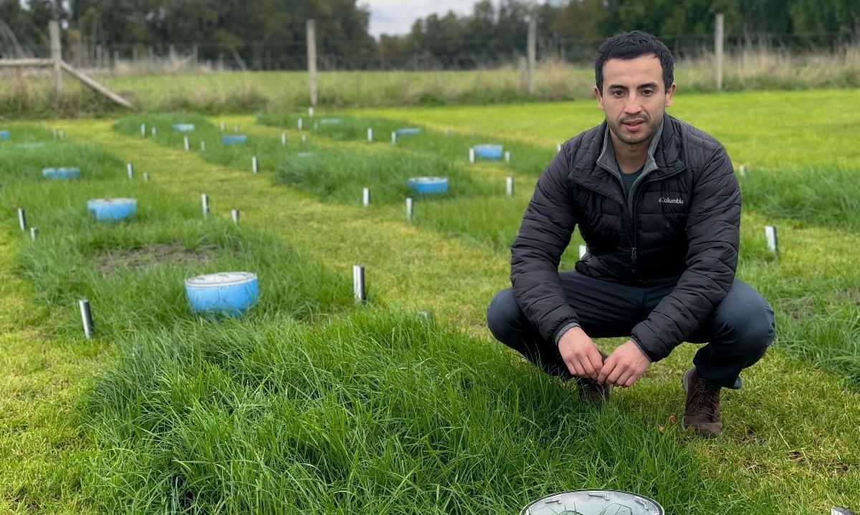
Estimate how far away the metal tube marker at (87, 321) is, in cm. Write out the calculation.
Edges: (83, 298), (90, 338)
True size across the view: about 17.0 cm
Size in the image = sqrt((90 - 83)^2 + (338 - 298)^2) = 41 px
Focal length: about 820 px
Distance = focal length * true size / size in the image = 820 * 17.0 / 41 = 340.0 cm
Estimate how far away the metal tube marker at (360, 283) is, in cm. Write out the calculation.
Edges: (358, 265), (360, 302)
True size across the view: about 17.2 cm
Size in the image = sqrt((360 - 358)^2 + (302 - 265)^2) = 37 px
Distance = focal length * true size / size in the image = 820 * 17.2 / 37 = 381.2 cm
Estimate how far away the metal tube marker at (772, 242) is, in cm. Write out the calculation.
Edges: (771, 225), (774, 255)
True size across the view: about 16.3 cm
Size in the image = sqrt((774 - 771)^2 + (255 - 225)^2) = 30 px
Distance = focal length * true size / size in the image = 820 * 16.3 / 30 = 445.5 cm
